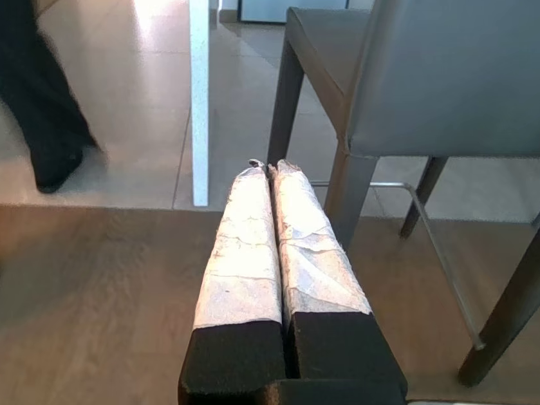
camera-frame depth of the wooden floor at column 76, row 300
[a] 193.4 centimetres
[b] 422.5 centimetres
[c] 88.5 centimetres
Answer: c
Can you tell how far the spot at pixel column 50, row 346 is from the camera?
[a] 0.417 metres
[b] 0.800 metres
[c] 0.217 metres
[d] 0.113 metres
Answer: b
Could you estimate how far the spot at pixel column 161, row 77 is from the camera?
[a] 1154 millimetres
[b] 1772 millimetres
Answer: b
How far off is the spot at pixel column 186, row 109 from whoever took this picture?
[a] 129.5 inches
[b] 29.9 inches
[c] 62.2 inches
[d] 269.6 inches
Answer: c
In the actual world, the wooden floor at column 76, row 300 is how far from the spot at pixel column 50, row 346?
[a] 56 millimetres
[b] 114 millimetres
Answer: b
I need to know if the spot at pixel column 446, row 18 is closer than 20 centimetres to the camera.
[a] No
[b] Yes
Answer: a
